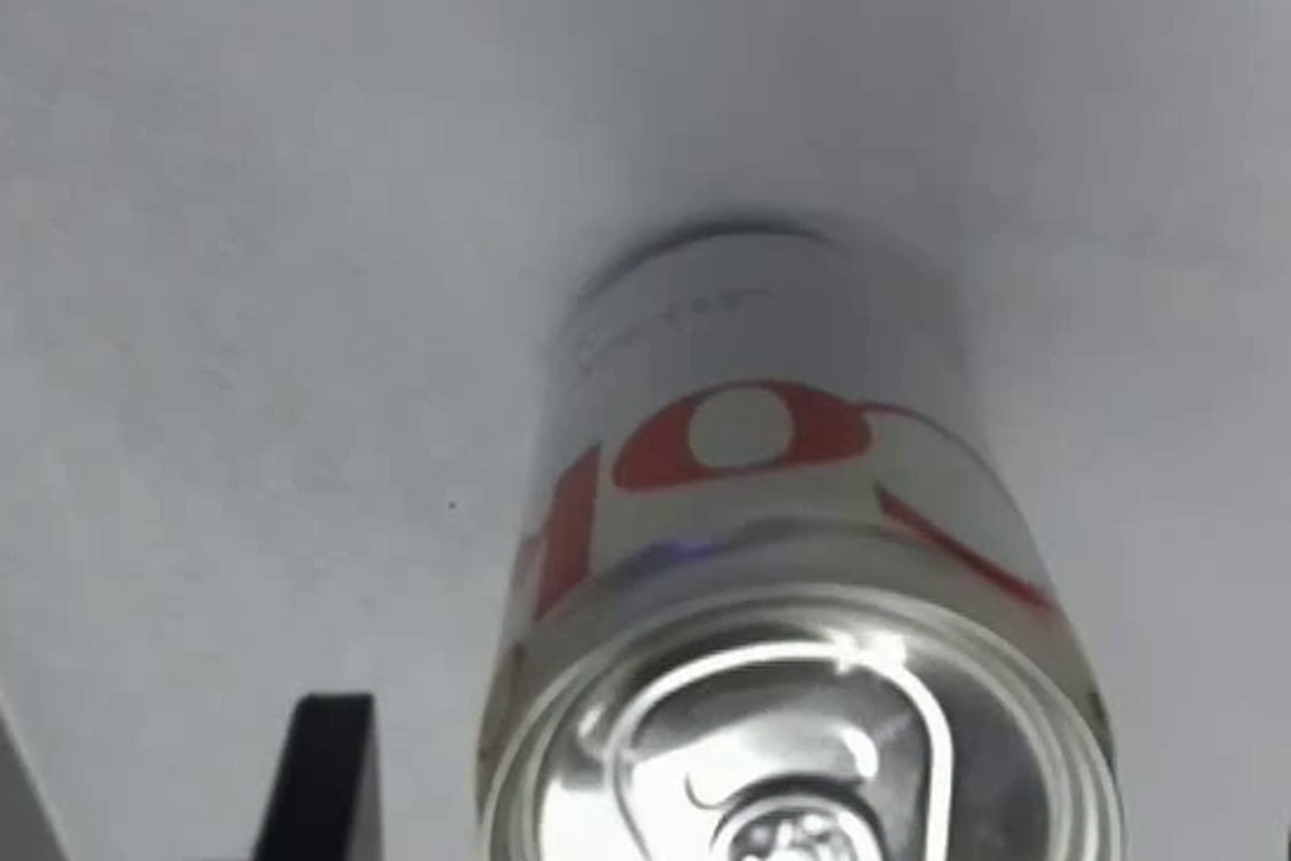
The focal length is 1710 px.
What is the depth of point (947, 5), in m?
0.213
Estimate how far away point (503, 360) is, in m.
0.238
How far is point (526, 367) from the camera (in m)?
0.238
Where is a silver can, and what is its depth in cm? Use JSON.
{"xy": [794, 651], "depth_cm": 13.8}
